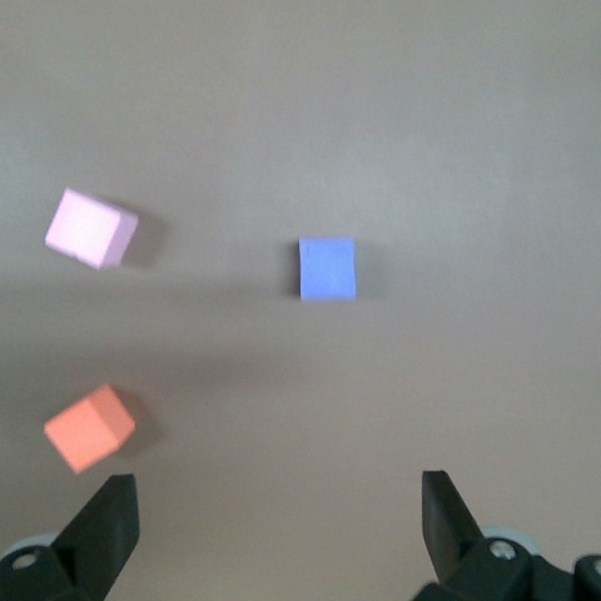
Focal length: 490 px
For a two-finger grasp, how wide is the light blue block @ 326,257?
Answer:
5.8 cm
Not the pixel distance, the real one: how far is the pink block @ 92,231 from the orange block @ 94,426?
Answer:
21.3 cm
